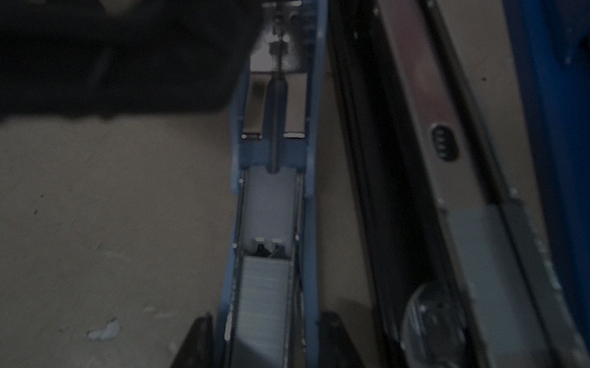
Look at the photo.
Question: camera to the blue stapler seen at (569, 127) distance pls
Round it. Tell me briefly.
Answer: Somewhere near 4 inches.

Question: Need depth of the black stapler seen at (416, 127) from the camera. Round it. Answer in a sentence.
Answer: Its depth is about 3 inches.

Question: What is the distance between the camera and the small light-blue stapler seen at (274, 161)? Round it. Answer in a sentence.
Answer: The small light-blue stapler seen at (274, 161) sits about 4 inches away.

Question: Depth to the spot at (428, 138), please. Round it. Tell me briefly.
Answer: Looks like 3 inches.

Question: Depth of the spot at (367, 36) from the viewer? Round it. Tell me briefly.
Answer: 4 inches.

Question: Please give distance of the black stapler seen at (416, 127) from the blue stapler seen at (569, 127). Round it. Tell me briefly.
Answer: approx 2 inches

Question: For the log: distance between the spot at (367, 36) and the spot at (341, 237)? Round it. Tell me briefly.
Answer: About 2 inches, straight-line.

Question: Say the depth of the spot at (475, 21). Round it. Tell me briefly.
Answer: 5 inches, roughly.

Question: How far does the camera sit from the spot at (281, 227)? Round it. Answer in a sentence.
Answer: It's 4 inches away.

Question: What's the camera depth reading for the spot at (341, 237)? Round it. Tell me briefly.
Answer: About 4 inches from the camera.

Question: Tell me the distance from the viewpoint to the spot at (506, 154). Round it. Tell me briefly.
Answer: 5 inches from the camera.

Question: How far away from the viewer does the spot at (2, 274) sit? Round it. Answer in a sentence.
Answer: It's 4 inches away.

